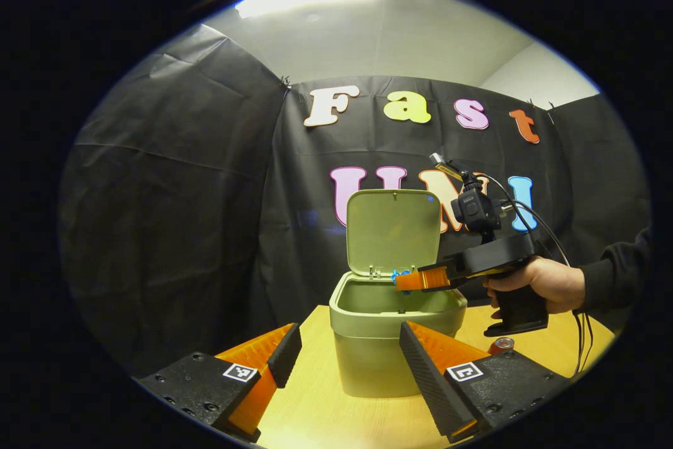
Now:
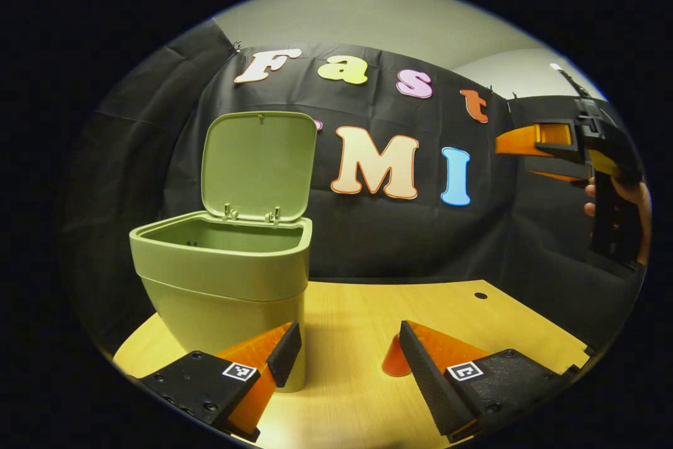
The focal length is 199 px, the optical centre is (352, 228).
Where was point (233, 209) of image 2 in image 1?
[377, 269]
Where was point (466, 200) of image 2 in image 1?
[533, 224]
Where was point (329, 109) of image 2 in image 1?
[408, 153]
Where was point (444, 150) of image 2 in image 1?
[510, 179]
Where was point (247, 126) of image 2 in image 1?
[382, 202]
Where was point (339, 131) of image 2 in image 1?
[421, 175]
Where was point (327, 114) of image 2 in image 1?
[407, 159]
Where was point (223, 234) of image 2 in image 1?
[367, 288]
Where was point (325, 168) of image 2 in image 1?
hidden
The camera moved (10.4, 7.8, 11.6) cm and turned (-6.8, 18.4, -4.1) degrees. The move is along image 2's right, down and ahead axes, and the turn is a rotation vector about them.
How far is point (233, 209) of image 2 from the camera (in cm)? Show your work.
In image 1: (377, 269)
Lens distortion: too large to triangulate
Depth ≈ 27.3 cm
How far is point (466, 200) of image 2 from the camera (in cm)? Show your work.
In image 1: (533, 224)
Lens distortion: too large to triangulate
Depth ≈ 74.8 cm
